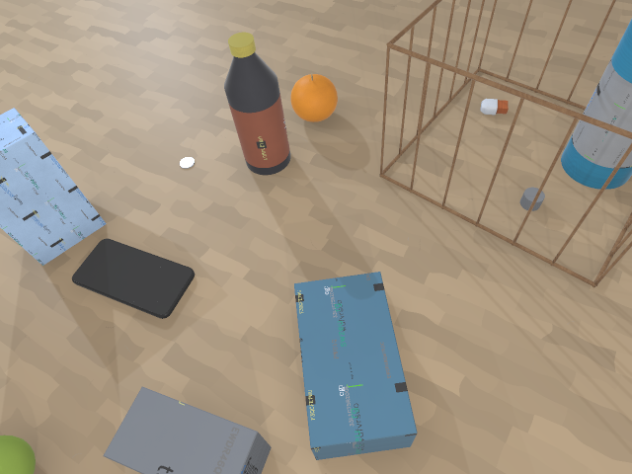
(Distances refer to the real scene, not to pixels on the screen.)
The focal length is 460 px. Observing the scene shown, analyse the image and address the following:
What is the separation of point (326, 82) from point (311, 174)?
14.1 centimetres

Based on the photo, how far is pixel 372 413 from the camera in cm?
40.2

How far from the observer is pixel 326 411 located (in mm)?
406

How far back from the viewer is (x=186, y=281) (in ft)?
1.838

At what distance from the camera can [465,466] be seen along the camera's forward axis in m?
0.431

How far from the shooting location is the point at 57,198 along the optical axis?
55.8cm

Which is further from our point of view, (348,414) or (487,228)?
(487,228)

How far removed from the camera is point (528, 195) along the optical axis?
1.908 feet

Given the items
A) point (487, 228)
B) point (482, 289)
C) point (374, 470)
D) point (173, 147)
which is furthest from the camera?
point (173, 147)

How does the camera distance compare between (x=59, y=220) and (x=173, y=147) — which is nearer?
(x=59, y=220)

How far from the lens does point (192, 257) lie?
59.0cm

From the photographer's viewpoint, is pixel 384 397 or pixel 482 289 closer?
pixel 384 397

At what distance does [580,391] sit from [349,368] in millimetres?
241

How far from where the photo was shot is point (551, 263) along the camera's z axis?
1.769 feet

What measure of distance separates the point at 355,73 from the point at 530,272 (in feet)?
1.445

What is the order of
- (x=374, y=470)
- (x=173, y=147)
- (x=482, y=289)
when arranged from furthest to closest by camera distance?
(x=173, y=147) > (x=482, y=289) > (x=374, y=470)

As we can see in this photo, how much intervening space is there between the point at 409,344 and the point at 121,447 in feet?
0.979

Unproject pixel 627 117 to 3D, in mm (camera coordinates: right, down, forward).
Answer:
(348, -134, 509)

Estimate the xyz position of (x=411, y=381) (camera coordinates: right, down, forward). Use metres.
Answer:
(0.100, 0.152, 0.479)

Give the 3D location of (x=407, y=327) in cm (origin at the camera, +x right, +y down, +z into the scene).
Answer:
(10.3, 10.2, 51.3)

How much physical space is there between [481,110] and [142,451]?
62.7 cm

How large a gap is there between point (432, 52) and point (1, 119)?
65.1 cm

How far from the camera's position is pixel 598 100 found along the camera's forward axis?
0.532 m
